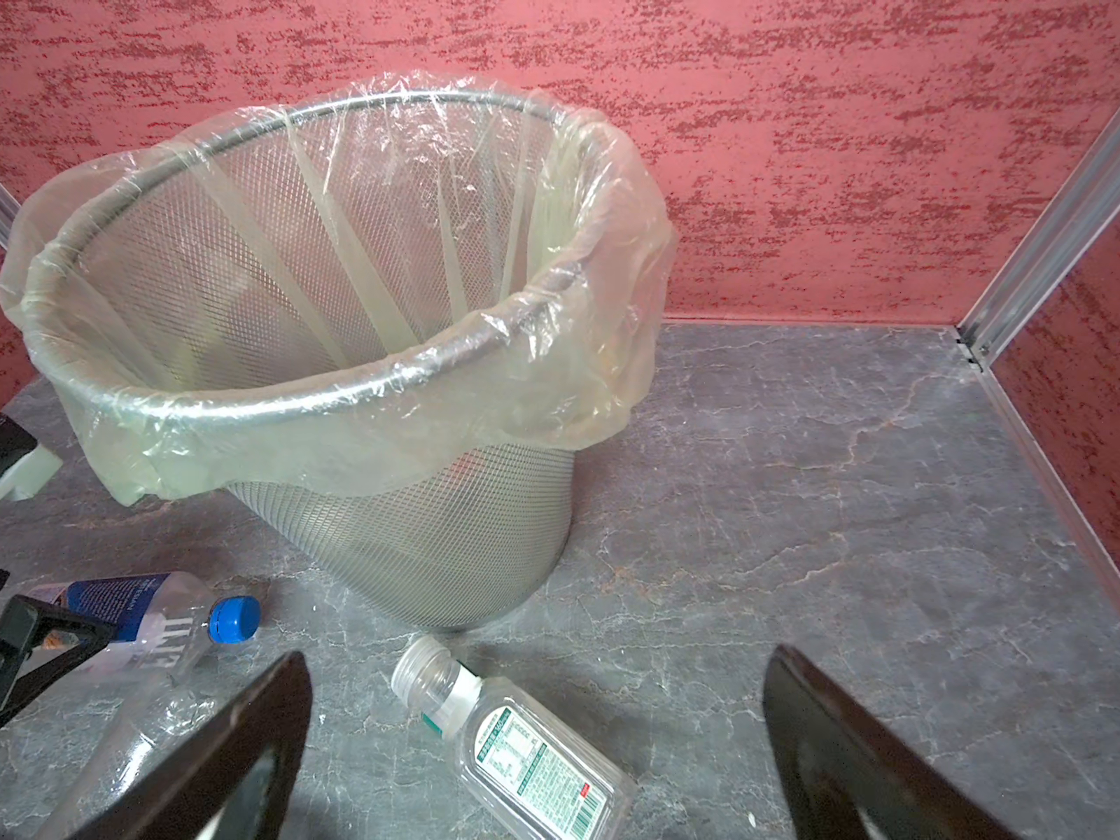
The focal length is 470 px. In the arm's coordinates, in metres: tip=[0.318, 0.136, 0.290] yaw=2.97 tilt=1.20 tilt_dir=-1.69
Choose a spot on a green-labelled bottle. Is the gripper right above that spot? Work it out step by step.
Green-labelled bottle: at (521, 756)
Going straight down, the gripper lands at: (576, 793)
Offset right in the image ≈ -0.030 m
Offset up in the image ≈ 0.016 m
Image right, in the arm's axes = (cos(yaw), sin(yaw)) = (cos(2.97), sin(2.97)) = (-0.985, 0.171)
Image up, in the arm's axes = (-sin(yaw), cos(yaw)) = (-0.171, -0.985)
Move = offset right × image right + offset up × image up = -0.030 × (-0.985, 0.171) + 0.016 × (-0.171, -0.985) = (0.027, -0.021) m
Target = tip + move = (0.318, 0.136) + (0.027, -0.021) = (0.345, 0.115) m
Length of the move = √(0.027² + (-0.021)²) = 0.034 m
Lined up (within 0.02 m)? 0.034 ≥ 0.02, so no
